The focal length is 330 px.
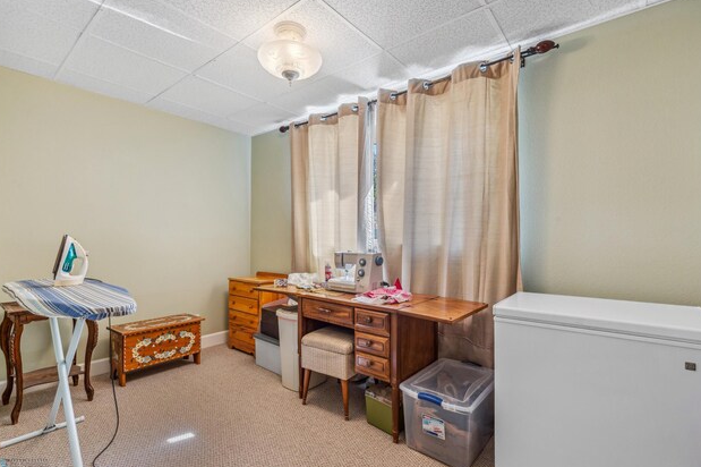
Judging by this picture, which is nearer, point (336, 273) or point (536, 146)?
point (536, 146)

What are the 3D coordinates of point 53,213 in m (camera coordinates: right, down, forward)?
(-2.45, -0.16, 2.70)

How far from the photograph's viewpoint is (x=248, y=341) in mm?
3433

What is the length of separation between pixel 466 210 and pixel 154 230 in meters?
2.93

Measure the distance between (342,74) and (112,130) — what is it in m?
2.19

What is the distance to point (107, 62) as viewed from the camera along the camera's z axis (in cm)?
239

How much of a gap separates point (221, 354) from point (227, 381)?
72 centimetres

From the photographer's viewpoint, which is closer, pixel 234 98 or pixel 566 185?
pixel 566 185

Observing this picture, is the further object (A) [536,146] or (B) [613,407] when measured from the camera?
(A) [536,146]

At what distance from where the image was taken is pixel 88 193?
9.45ft

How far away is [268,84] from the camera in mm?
2715

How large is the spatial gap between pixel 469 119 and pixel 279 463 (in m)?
2.41

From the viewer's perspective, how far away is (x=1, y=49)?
7.24ft

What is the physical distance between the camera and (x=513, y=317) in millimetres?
1579

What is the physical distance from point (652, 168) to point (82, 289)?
2985mm

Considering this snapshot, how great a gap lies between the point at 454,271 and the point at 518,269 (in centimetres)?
42

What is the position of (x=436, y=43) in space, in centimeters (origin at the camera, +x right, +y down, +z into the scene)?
(55, -122, 215)

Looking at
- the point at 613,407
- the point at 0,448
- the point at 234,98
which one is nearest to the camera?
the point at 613,407

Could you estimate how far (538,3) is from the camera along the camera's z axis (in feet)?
5.86

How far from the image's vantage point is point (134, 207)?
315 cm

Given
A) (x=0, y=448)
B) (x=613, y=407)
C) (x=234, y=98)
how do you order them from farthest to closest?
1. (x=234, y=98)
2. (x=0, y=448)
3. (x=613, y=407)

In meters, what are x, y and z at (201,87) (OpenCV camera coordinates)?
(-1.27, -1.23, 2.79)

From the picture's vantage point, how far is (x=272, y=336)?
3081 mm
